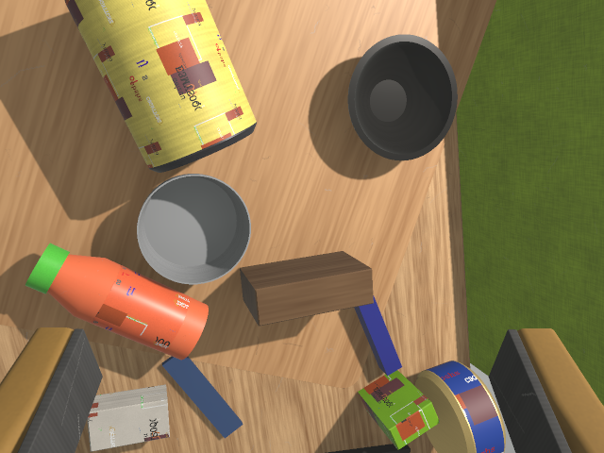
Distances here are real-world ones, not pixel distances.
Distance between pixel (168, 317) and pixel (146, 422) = 0.087 m
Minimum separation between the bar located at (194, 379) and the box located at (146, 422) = 0.008 m
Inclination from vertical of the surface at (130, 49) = 63°
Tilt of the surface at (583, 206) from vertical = 0°
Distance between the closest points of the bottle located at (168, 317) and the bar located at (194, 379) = 0.008 m
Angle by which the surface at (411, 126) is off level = 40°
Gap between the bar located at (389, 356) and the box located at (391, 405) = 0.009 m
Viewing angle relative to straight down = 21°
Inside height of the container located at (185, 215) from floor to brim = 0.030 m
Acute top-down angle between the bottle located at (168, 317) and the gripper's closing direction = 31°
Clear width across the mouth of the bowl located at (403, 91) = 0.080 m
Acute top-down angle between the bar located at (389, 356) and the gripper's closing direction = 66°
